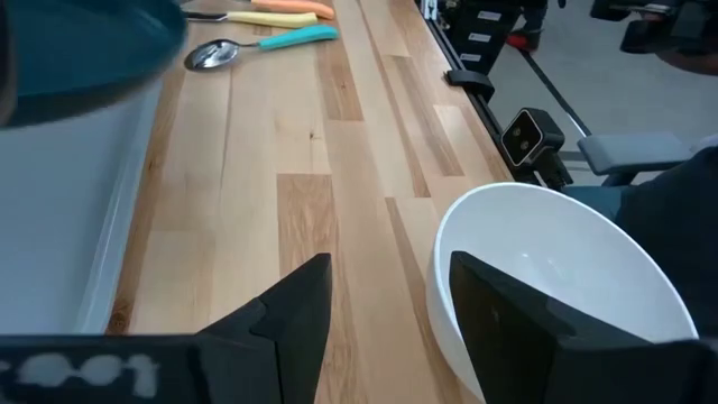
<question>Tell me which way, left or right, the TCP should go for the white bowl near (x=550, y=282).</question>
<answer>right</answer>
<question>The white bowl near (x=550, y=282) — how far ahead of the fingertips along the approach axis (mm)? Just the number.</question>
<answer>128</answer>
